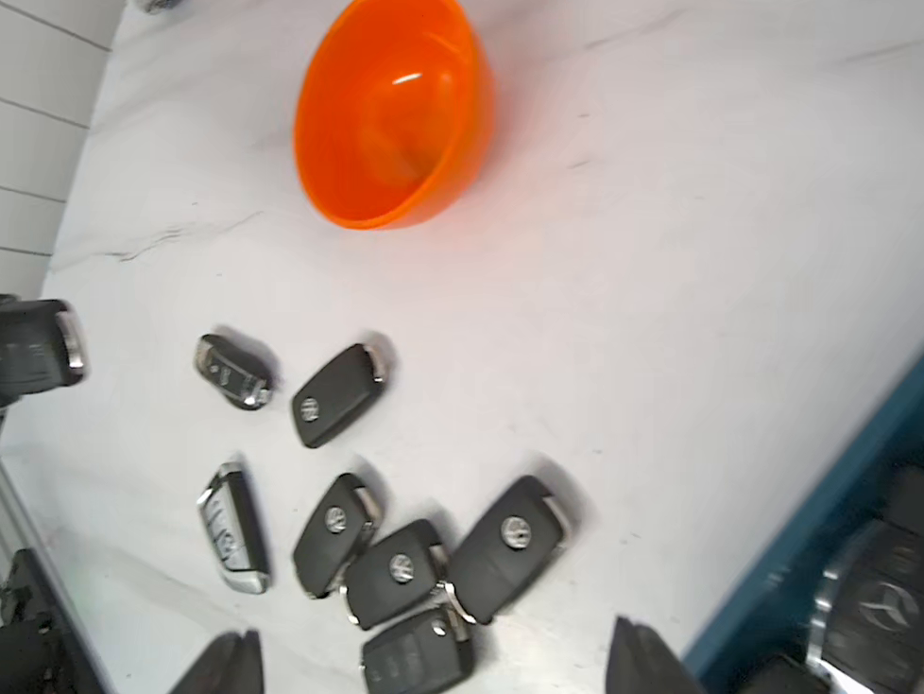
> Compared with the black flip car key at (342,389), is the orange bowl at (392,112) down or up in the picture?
up
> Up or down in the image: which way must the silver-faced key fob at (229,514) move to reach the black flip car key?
up
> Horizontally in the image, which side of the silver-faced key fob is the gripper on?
right
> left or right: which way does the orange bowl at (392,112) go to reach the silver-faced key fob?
left
